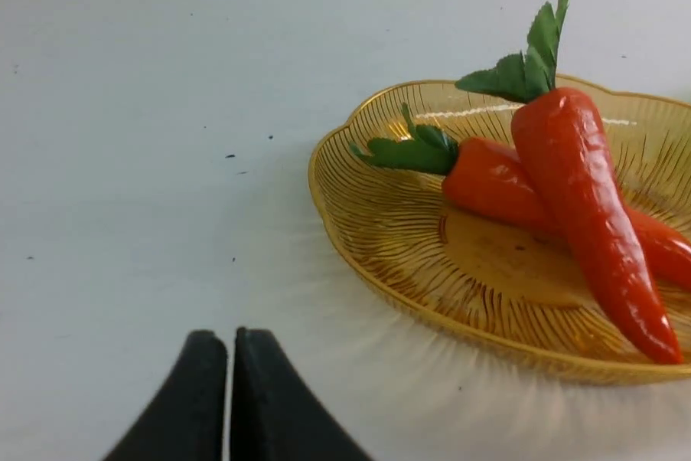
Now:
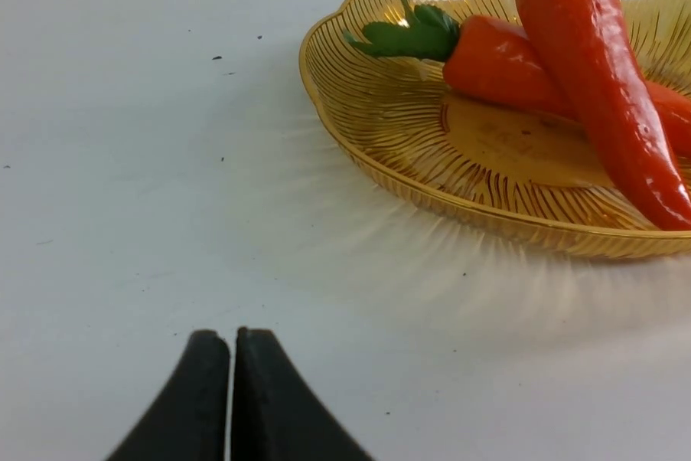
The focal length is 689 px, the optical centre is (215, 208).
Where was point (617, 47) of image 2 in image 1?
[603, 179]
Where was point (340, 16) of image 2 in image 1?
[347, 129]
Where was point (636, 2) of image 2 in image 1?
[624, 127]
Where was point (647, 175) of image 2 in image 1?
[632, 305]
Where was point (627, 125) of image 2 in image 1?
[613, 257]
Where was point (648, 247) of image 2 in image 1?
[633, 377]
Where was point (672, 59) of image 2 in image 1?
[658, 180]
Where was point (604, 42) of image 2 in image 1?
[591, 177]
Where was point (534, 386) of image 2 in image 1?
out of view
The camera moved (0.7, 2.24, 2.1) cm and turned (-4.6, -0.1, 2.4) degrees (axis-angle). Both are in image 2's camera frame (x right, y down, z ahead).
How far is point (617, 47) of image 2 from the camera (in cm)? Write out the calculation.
In image 1: (603, 179)
Lens distortion: small
With the camera's turn undone = (603, 179) rotated by (4.6, 0.1, -2.4) degrees = (605, 107)
Disparity in y = 107 - 47 = 60 px
Pixels from centre = 107 - 208 = -101 px
Depth = (focal length * move down - pixels from centre * move ahead) / disparity = (689 * 2.24 - (-101) * 2.1) / 60 = (1543.36 - (-212.1)) / 60 = 1755.46 / 60 = 29.3 cm
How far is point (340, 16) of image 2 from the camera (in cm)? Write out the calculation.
In image 1: (347, 129)
Lens distortion: small
With the camera's turn undone = (347, 129) rotated by (4.6, 0.1, -2.4) degrees = (345, 67)
Disparity in y = 67 - 16 = 51 px
Pixels from centre = 67 - 208 = -141 px
Depth = (focal length * move down - pixels from centre * move ahead) / disparity = (689 * 2.24 - (-141) * 2.1) / 51 = (1543.36 - (-296.1)) / 51 = 1839.46 / 51 = 36.1 cm
